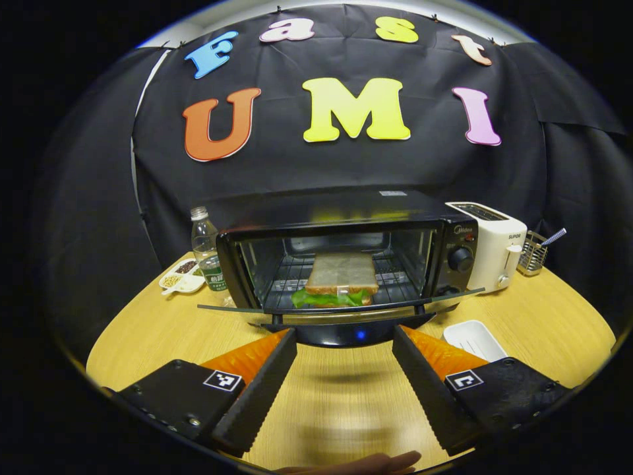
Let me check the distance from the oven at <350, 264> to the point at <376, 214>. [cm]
12.2 centimeters
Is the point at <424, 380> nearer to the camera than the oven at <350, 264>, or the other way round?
the point at <424, 380>
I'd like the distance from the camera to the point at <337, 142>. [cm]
61.3 centimeters
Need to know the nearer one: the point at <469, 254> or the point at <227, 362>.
the point at <227, 362>
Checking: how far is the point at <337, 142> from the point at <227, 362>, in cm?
68.2 centimeters
